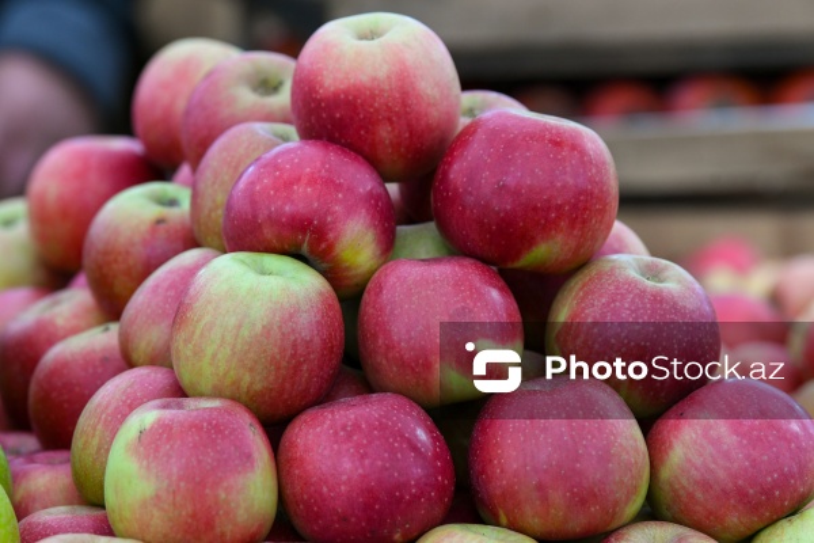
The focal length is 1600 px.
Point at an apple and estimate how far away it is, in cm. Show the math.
Location: (527, 192)
Opposite edges: (433, 182), (617, 201)
Size in pixels = √((617 - 433)² + (201 - 182)²) = 185 px
Actual size ≈ 7.5 cm
Distance = focal length × actual size / size in pixels = 1600 × 7.5 / 185 = 64.9 cm
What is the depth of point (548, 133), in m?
0.651
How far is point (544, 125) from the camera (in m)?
0.655
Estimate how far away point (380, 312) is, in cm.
63.0
